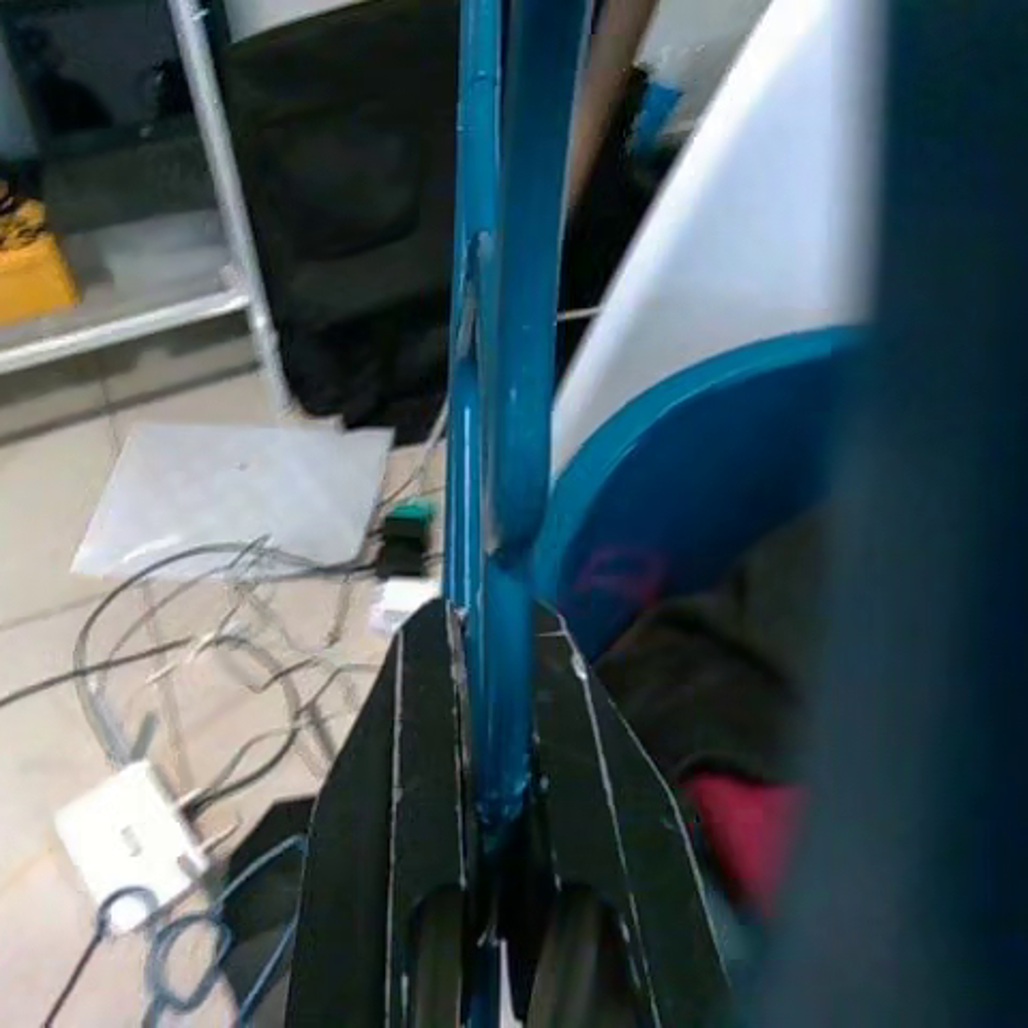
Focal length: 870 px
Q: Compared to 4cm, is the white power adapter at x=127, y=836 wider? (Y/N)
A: Y.
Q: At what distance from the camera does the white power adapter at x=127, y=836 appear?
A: Roughly 82.8cm.
